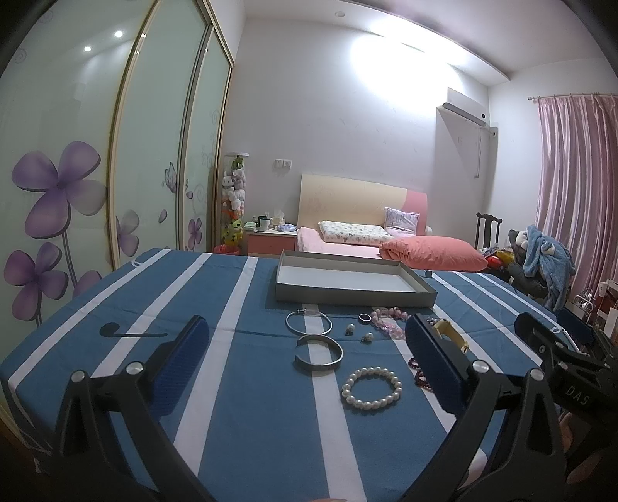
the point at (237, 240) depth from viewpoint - 225.1 centimetres
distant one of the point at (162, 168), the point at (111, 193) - the point at (162, 168)
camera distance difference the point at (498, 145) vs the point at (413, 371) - 198.4 centimetres
